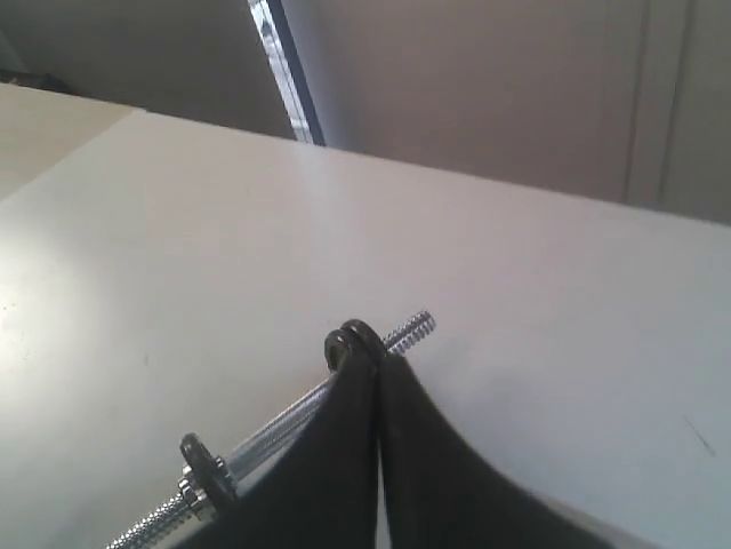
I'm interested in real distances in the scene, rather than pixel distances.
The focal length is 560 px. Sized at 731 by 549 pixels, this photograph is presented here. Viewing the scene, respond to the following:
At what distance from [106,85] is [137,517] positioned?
2.45m

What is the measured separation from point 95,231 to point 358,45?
3.053 ft

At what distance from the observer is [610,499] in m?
0.46

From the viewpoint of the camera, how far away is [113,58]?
236.8cm

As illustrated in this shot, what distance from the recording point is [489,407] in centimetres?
54.3

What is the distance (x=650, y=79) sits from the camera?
1.15 m

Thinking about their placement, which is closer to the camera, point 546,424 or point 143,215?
point 546,424

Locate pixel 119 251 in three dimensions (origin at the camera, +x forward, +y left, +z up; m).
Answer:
(0.891, 0.386, 0.002)

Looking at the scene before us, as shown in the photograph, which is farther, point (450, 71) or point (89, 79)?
point (89, 79)

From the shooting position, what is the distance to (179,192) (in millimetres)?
982

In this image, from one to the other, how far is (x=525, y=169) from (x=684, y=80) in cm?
45.4

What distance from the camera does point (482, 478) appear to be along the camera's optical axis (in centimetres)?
7.5

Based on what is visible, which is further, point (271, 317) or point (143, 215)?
point (143, 215)

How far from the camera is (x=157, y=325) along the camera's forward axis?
2.434 ft

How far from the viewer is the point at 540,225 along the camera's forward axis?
2.323ft

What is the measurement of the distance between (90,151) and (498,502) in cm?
129.0

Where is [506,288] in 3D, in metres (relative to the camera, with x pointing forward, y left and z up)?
(0.647, -0.163, -0.041)
